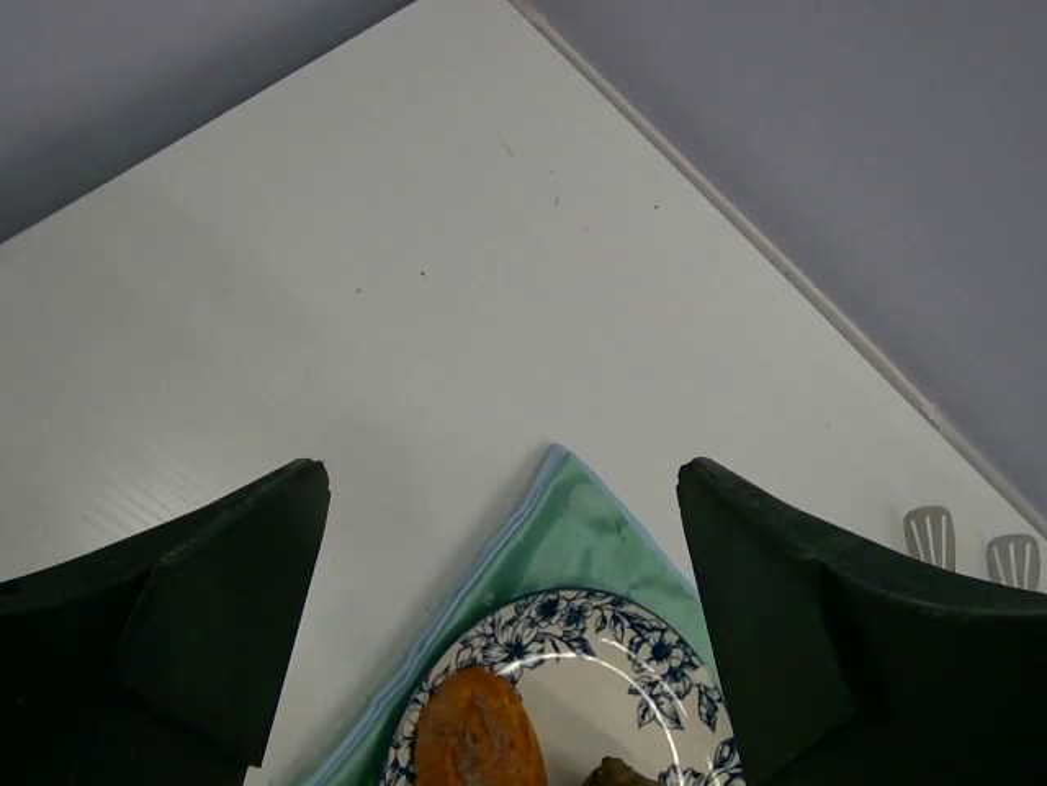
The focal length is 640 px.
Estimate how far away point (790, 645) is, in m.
0.090
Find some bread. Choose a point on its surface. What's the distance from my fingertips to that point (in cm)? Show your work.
Where the fingertips would meet: at (502, 472), depth ≈ 14.9 cm
Bread: at (478, 740), depth ≈ 28.5 cm
Forward = object depth - fingertip depth = 28.5 - 14.9 = 13.6 cm
Right of the fingertips ≈ -1.6 cm
Down from the fingertips ≈ 13.5 cm
Distance = sqrt(forward^2 + right^2 + down^2) = sqrt(13.6^2 + (-1.6)^2 + 13.5^2) = 19.2 cm
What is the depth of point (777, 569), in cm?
9.5
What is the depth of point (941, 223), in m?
0.528
